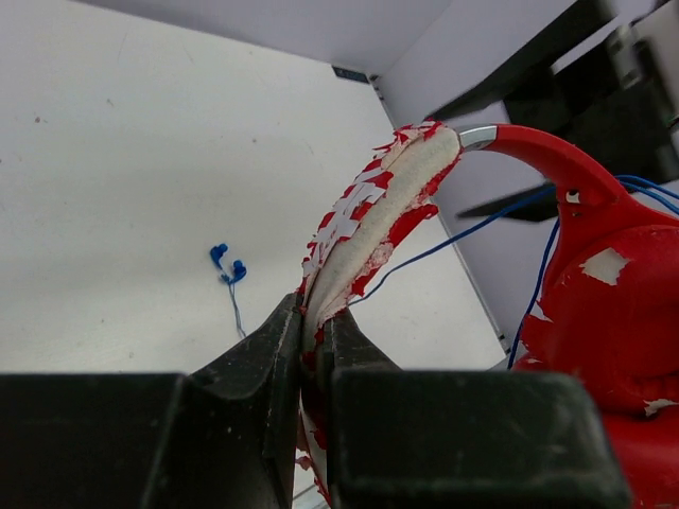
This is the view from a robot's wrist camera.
Can you tell if the spot at (x=508, y=117) is closer to the camera than the spot at (x=300, y=54)?
A: No
B: Yes
B
farther from camera: the spot at (x=275, y=163) than the spot at (x=176, y=167)?
A: Yes
B: No
A
Estimate the camera's range to the spot at (x=242, y=360).
A: 0.010m
B: 0.087m
C: 0.042m
D: 0.021m
B
What's farther from the viewpoint: the spot at (x=308, y=121) or the spot at (x=624, y=386)?
A: the spot at (x=624, y=386)
B: the spot at (x=308, y=121)
B
Measure the straight-line distance from the spot at (x=300, y=54) to the spot at (x=308, y=121).
A: 0.279m
B: 0.430m
C: 0.181m
C
